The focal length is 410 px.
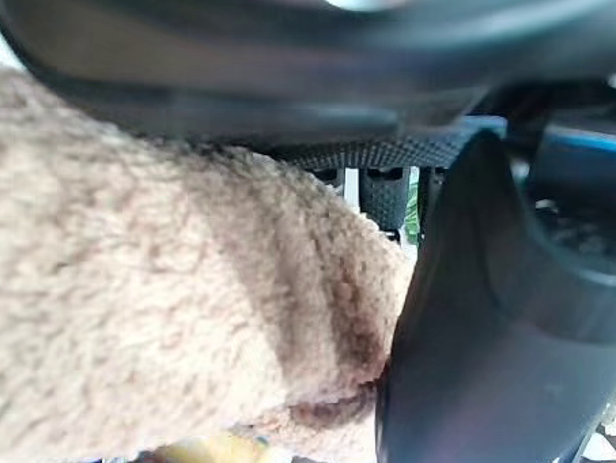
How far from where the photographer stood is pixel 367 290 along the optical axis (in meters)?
0.081

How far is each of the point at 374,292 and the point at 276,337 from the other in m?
0.022

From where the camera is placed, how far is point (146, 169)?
0.070m

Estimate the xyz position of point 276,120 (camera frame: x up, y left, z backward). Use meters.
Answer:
(0.016, 0.004, -0.064)

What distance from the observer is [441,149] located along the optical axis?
73 millimetres

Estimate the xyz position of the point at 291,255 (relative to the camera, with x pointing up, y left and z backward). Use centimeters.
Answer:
(-0.5, 0.3, -7.7)

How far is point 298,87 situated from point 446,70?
1.9cm

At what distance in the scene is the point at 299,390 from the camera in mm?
78

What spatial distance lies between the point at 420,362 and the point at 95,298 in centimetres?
5.1

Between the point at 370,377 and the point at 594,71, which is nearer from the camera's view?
the point at 594,71

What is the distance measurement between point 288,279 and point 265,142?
2.5cm

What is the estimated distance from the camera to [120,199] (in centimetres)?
6.8

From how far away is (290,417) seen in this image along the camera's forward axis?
0.087m

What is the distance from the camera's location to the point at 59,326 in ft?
0.198

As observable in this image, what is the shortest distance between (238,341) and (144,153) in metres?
0.035

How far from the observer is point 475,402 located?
61 mm

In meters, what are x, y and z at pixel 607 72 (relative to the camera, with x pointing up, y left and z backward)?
(0.019, -0.036, -0.049)

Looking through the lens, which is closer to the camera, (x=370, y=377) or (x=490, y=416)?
(x=490, y=416)

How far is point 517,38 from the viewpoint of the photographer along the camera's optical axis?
4.7 cm

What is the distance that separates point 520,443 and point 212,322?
55mm

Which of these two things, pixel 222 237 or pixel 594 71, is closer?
pixel 594 71
